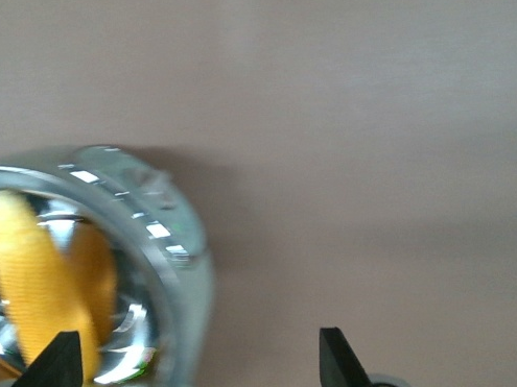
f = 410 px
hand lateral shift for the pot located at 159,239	Left by 3.2 cm
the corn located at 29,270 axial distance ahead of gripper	9.2 cm
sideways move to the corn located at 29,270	Left by 11.4 cm
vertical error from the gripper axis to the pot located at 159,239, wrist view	Up by 1.7 cm
